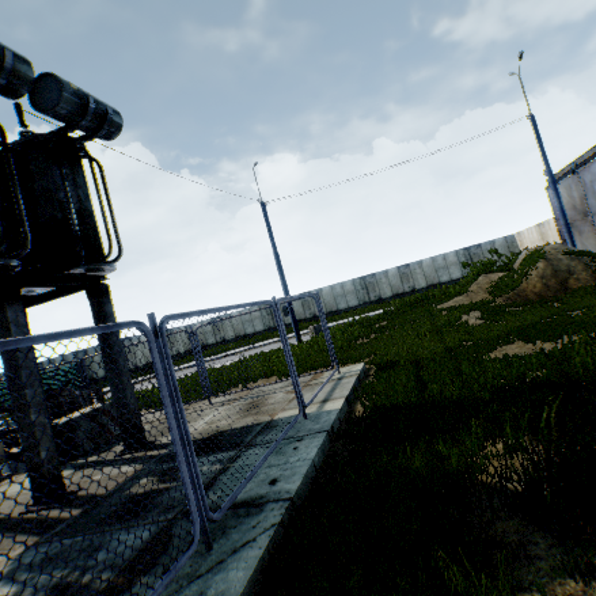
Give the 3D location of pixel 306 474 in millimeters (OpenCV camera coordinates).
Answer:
(113, 2093, 5270)

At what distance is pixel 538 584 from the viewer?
261cm

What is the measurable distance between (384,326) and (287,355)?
994 cm

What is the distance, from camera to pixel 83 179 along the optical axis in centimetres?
936

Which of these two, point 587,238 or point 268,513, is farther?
point 587,238

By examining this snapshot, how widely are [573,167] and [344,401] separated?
24618 millimetres

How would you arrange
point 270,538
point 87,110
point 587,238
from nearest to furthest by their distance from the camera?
point 270,538
point 87,110
point 587,238

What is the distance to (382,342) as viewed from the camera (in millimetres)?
13286

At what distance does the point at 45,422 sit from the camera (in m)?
7.15

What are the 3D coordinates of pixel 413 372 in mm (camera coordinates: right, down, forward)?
(2295, 1463, 8537)

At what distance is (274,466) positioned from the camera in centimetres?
579

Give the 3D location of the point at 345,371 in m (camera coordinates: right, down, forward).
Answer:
(1.27, 1.90, 11.39)

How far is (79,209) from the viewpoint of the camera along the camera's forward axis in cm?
906

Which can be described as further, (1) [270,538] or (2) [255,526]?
(2) [255,526]

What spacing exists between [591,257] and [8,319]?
55.1 feet

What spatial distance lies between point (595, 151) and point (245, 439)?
24.6m

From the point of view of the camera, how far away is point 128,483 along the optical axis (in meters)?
6.90

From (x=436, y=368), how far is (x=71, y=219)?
306 inches

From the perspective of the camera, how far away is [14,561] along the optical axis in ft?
17.0

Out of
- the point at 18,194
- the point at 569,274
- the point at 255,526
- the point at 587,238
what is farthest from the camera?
the point at 587,238

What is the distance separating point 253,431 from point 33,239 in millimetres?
5858

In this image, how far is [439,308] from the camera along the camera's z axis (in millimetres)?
15484

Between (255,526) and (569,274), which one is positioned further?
(569,274)
